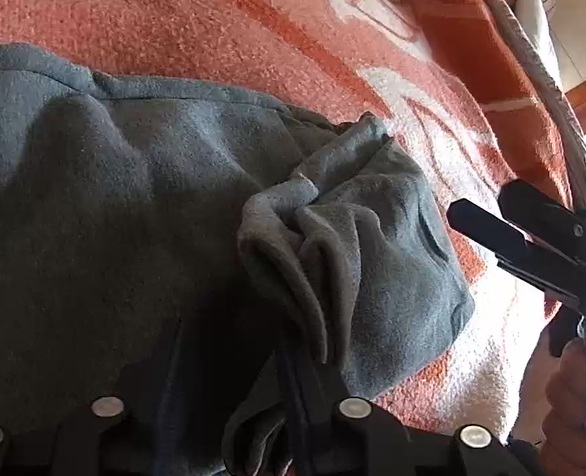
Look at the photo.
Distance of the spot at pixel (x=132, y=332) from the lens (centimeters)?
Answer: Roughly 13.7 cm from the viewpoint.
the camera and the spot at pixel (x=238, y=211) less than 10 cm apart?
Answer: nope
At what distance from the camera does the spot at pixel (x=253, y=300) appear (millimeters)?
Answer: That's 167 mm.
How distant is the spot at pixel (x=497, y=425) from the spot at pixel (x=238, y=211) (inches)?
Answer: Somewhere around 12.6 in.
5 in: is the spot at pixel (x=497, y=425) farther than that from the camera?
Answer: yep
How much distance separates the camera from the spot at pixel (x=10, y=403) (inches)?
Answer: I'd estimate 4.1 in.
